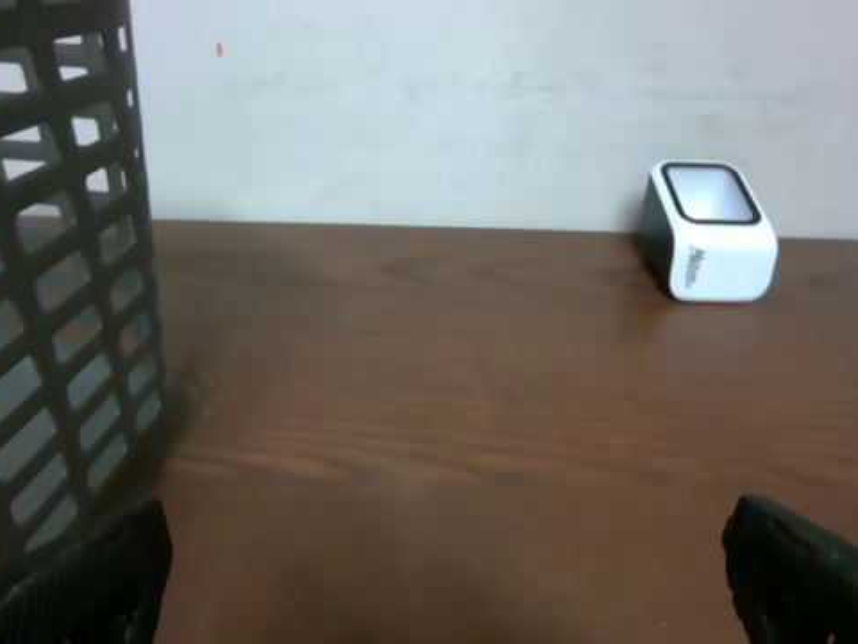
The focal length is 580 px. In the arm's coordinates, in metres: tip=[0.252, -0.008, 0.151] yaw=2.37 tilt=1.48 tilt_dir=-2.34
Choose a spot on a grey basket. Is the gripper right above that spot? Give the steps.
Grey basket: pixel (15, 358)
Spot straight below the gripper: below the picture
Gap right in the picture ≈ -0.138 m
Gap up in the picture ≈ 0.090 m
Picture right, in the arm's axes = (cos(yaw), sin(yaw)) = (cos(2.37), sin(2.37)) = (-0.717, 0.697)
Picture up, in the arm's axes = (-sin(yaw), cos(yaw)) = (-0.697, -0.717)
Move = gap right × picture right + gap up × picture up = -0.138 × (-0.717, 0.697) + 0.090 × (-0.697, -0.717) = (0.036, -0.161) m
New position = tip + move = (0.252, -0.008) + (0.036, -0.161) = (0.288, -0.169) m
Length of the move = √(0.036² + (-0.161)²) = 0.165 m
Lined up (within 0.02 m)? 0.165 ≥ 0.02, so no
